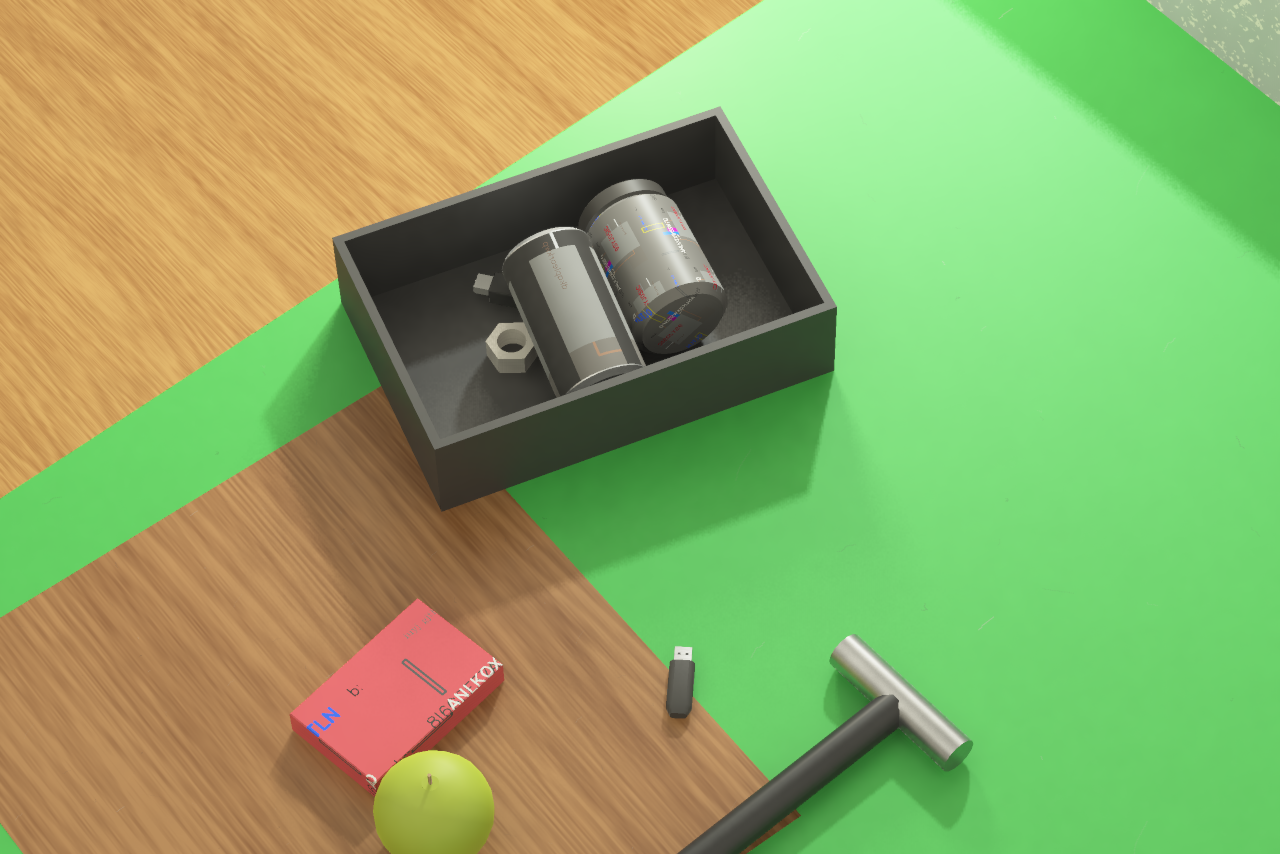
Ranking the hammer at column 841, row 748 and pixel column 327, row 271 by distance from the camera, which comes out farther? Pixel column 327, row 271.
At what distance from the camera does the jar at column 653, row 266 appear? 2.49 meters.
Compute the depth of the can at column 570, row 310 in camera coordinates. 2.46 meters.
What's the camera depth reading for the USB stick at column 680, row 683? 2.37 meters.
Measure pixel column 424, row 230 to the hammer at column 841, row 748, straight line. 0.50 meters.
